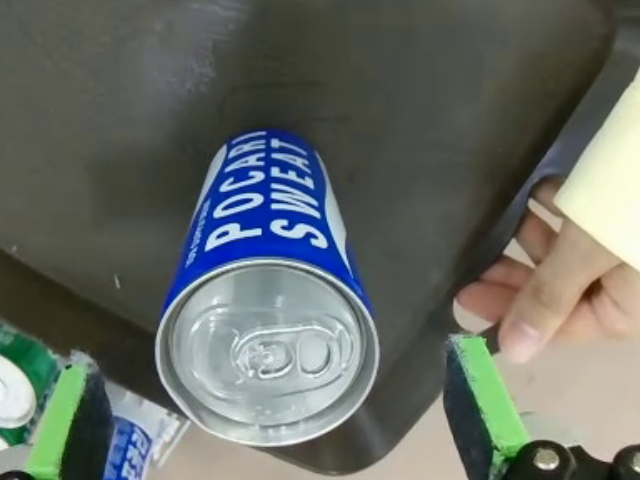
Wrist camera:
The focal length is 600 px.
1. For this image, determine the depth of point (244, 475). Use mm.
around 506 millimeters
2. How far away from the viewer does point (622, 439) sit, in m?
around 0.540 meters
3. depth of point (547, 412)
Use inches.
around 20.3 inches
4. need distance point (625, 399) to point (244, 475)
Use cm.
around 36.7 centimeters
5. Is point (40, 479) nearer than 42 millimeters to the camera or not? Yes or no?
no
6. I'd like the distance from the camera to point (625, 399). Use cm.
around 52.2 centimeters
